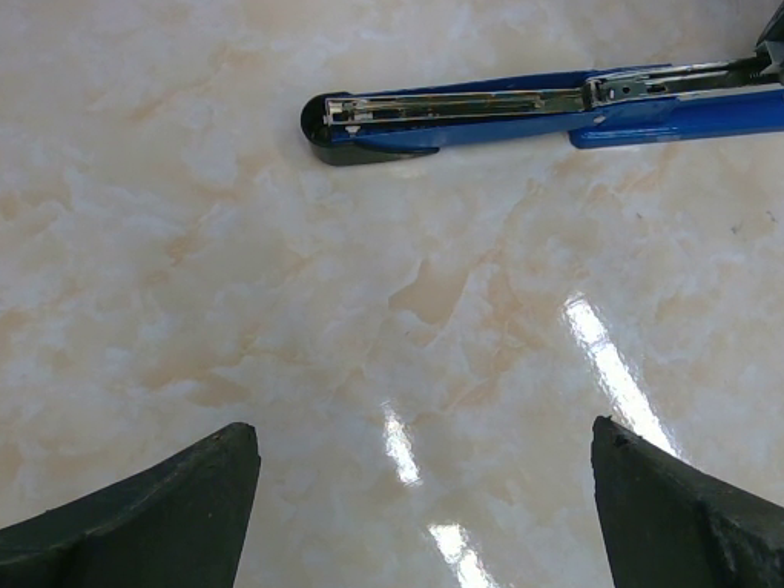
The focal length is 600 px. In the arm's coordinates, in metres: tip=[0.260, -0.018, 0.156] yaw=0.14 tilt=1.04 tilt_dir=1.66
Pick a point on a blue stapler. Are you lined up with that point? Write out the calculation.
Blue stapler: pixel (775, 89)
Spot straight below the gripper: (402, 448)
Gap right in the image ≈ 0.195 m
Gap up in the image ≈ 0.184 m
Image right, in the arm's axes = (cos(yaw), sin(yaw)) = (cos(0.14), sin(0.14)) = (0.990, 0.140)
Image up, in the arm's axes = (-sin(yaw), cos(yaw)) = (-0.140, 0.990)
Move = gap right × image right + gap up × image up = 0.195 × (0.990, 0.140) + 0.184 × (-0.140, 0.990) = (0.167, 0.209) m
Target = tip + move = (0.260, -0.018) + (0.167, 0.209) = (0.427, 0.191) m
Distance to move = √(0.167² + 0.209²) = 0.268 m
Lined up (within 0.02 m)? 0.268 ≥ 0.02, so no
